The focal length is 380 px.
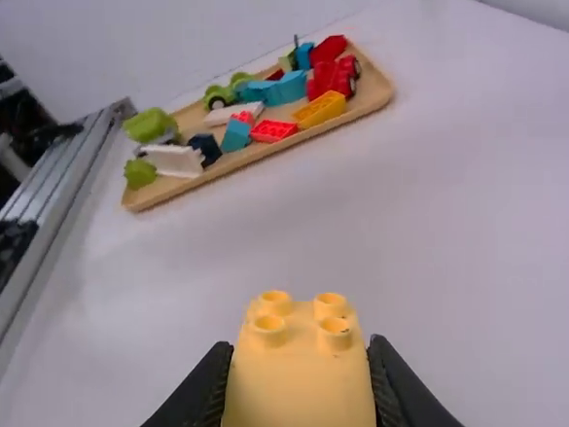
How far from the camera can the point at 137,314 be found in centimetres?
35.5

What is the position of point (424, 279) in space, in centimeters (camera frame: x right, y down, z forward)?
(9.8, 4.6, 26.4)

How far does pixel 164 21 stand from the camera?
0.727 meters

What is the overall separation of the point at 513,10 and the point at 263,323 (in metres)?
0.625

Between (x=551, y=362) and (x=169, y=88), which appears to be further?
(x=169, y=88)

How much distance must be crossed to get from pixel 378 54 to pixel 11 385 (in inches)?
23.36

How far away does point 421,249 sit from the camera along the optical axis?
283 mm

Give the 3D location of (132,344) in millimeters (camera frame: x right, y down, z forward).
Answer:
(-131, 113, 329)

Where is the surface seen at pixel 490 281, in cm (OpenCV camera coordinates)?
(13.5, 4.5, 24.3)

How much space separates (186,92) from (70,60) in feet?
0.728

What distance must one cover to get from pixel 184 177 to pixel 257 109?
145mm

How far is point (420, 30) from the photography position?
567mm

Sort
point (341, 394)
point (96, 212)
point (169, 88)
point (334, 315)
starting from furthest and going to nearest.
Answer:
point (169, 88) > point (96, 212) > point (334, 315) > point (341, 394)

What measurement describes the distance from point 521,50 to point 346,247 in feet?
1.067

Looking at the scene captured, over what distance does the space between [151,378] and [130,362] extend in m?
0.032

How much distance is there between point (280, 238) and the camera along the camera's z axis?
0.354 metres

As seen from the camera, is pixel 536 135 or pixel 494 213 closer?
pixel 494 213

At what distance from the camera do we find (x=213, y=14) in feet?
2.387

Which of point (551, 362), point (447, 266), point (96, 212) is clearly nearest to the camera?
point (551, 362)

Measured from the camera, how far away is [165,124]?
0.569 m

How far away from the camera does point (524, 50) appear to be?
42.3 cm

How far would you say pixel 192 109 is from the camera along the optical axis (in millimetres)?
695

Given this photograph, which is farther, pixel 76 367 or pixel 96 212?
pixel 96 212
